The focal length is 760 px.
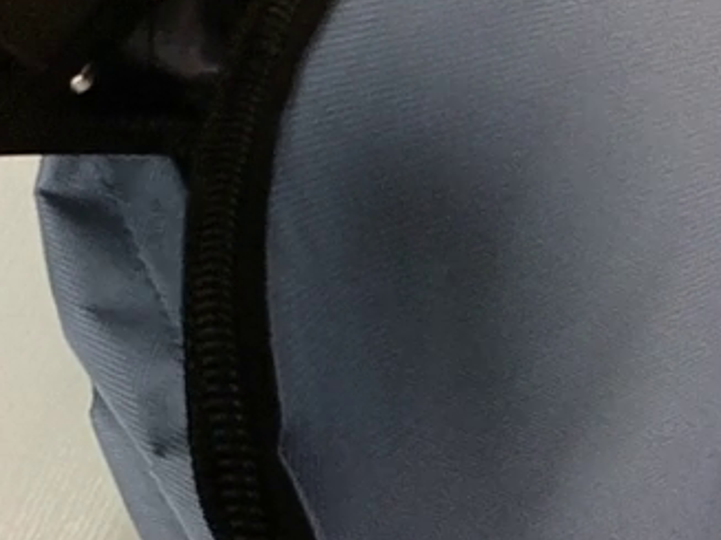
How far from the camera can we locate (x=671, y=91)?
0.153 m

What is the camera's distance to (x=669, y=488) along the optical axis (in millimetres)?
165

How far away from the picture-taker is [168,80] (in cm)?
12.6

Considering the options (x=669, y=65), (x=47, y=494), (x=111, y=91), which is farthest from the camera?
(x=47, y=494)

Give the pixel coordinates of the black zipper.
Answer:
[226, 311]

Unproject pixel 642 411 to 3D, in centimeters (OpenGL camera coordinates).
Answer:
(6.5, -3.2, -16.4)

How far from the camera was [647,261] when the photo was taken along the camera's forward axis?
16.0 cm

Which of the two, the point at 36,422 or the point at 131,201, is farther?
the point at 36,422

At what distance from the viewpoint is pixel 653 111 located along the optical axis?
0.497 feet

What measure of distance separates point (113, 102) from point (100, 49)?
0.41 inches

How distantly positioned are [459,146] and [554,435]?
69mm

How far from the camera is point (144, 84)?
0.124 meters

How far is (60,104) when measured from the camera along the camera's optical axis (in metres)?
0.114

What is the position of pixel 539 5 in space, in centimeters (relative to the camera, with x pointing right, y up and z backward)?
(3.2, 4.8, -12.9)

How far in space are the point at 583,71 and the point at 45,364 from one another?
163 mm

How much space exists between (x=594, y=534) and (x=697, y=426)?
0.120 feet

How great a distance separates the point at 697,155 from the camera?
161 mm
